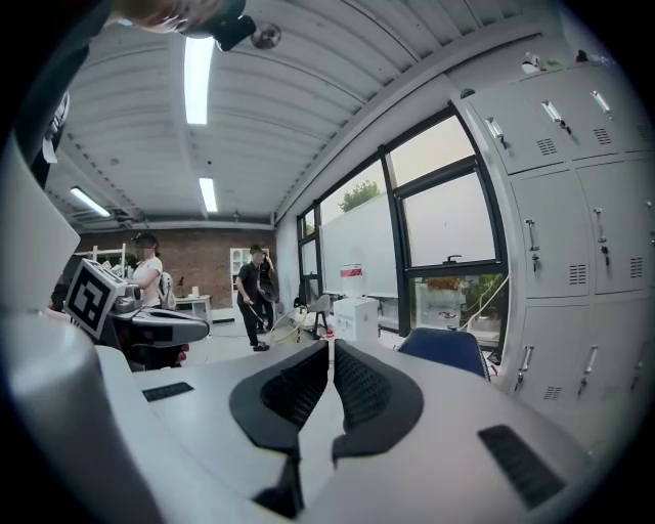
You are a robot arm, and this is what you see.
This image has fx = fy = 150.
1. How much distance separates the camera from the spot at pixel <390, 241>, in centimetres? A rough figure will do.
roughly 173 centimetres
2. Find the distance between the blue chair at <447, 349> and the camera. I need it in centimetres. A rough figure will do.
roughly 52 centimetres
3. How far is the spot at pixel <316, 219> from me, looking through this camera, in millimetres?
roughly 3055 millimetres
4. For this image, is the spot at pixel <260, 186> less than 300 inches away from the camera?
yes
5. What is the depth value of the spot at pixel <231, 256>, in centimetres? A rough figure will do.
roughly 356 centimetres
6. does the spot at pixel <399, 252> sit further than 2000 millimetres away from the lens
no
